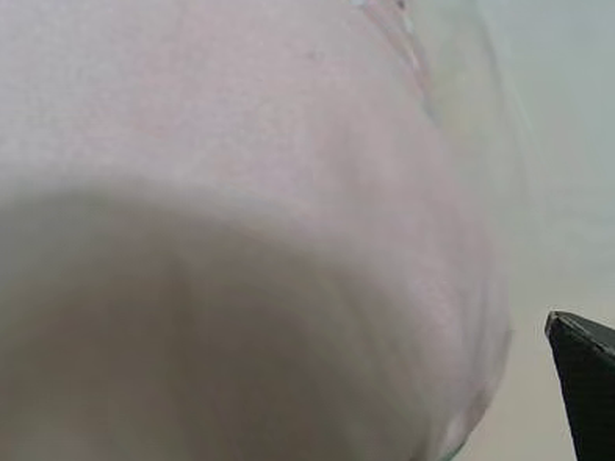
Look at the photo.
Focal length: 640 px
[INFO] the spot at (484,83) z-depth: 407 mm
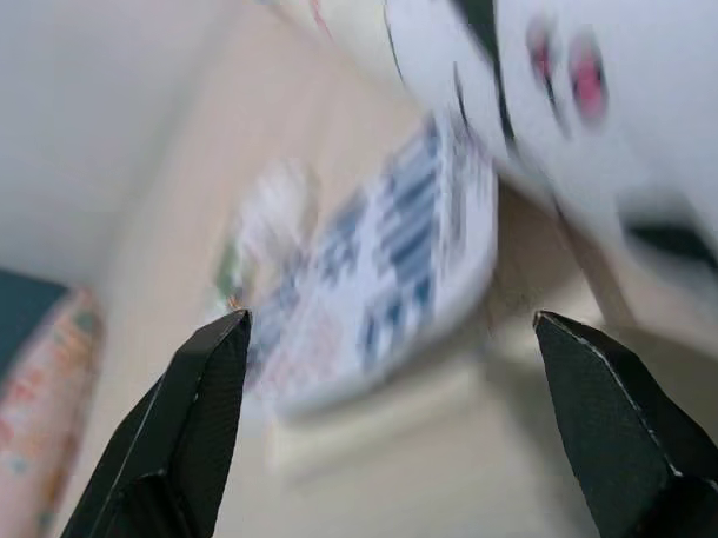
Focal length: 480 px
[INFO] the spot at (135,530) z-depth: 64 mm
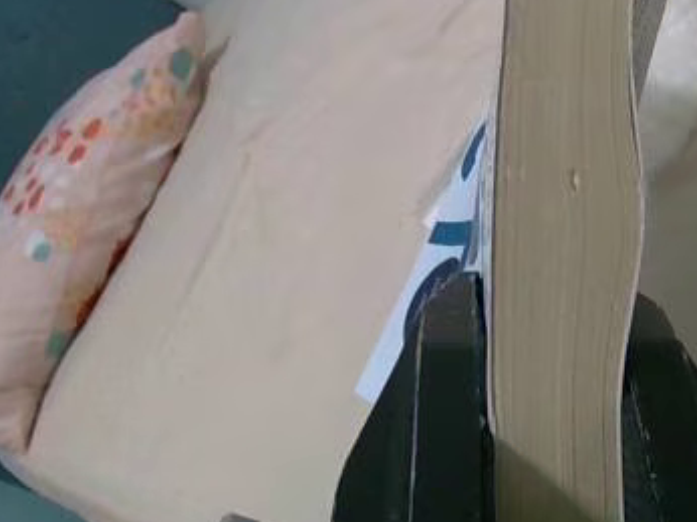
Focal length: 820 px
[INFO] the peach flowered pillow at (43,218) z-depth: 1211 mm
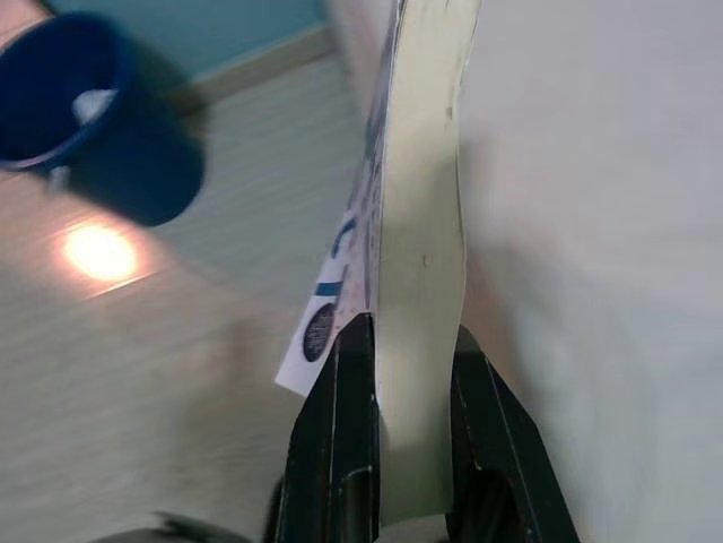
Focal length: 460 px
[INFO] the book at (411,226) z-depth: 69 mm
